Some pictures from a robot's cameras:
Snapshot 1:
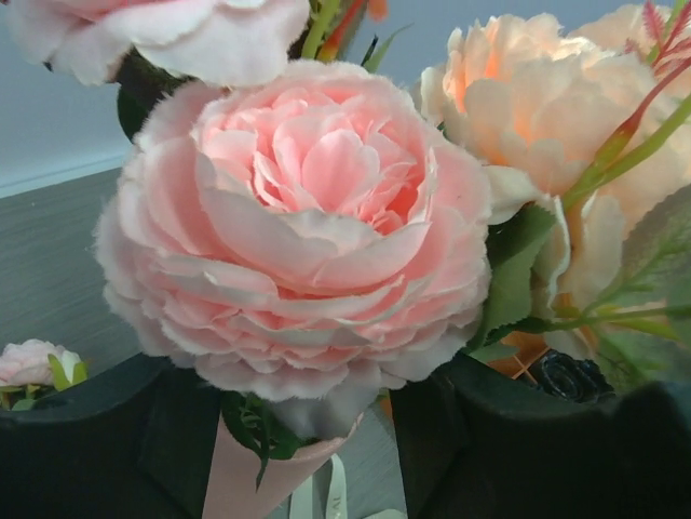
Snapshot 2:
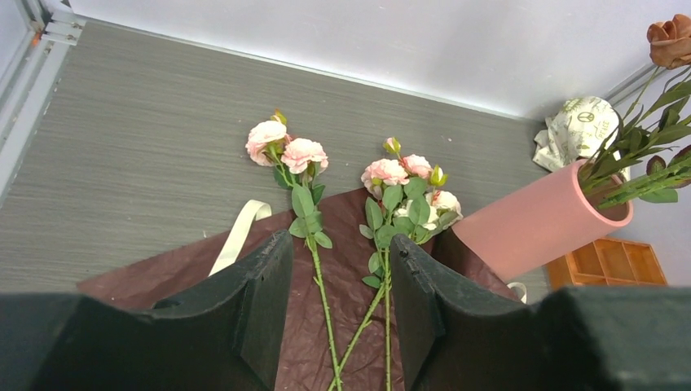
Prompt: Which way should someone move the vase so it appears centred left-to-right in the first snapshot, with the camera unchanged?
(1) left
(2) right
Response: 2

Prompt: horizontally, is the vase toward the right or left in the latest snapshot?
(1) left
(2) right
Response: 2

